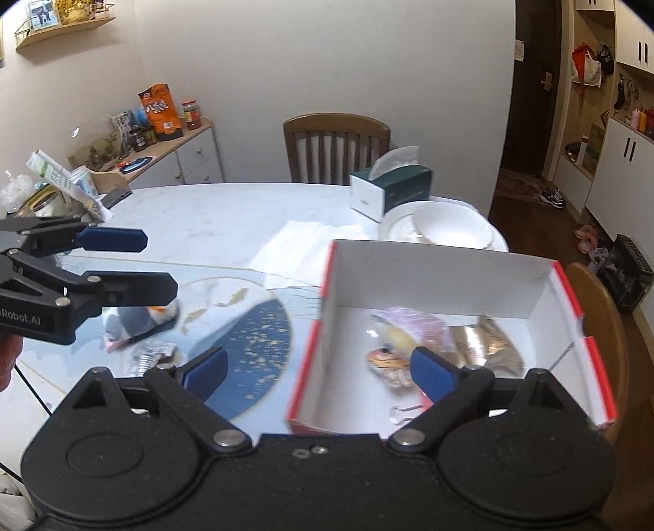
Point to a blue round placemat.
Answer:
[253, 339]

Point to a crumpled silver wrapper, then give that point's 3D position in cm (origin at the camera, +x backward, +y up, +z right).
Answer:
(149,355), at (-33.1, -9.8, -21.5)

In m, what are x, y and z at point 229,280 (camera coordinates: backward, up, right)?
(-0.451, -0.004, -0.140)

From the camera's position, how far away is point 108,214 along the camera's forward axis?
659mm

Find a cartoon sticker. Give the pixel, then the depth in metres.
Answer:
(386, 360), 0.302 metres

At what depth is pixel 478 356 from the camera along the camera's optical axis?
0.922 feet

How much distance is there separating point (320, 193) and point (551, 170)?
2.819 metres

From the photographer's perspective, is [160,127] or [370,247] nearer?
[370,247]

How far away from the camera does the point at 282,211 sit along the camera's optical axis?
0.587m

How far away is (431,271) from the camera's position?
1.092 feet

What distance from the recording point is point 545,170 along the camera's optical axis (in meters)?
2.263

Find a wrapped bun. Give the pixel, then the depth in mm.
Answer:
(413,326), 284 mm

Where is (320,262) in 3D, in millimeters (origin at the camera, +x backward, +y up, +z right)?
(-464, 24, 0)

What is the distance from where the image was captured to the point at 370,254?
13.11 inches

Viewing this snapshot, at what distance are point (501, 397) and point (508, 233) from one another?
2.108 meters

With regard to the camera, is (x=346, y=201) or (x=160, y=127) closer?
(x=346, y=201)

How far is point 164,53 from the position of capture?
965 mm

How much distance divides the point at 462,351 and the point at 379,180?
0.326m

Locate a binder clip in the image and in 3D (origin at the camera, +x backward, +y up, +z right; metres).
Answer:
[404,412], at (-0.284, -0.138, 0.086)

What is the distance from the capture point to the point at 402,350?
0.276m

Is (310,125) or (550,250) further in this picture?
(550,250)

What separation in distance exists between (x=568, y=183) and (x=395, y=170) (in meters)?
2.577
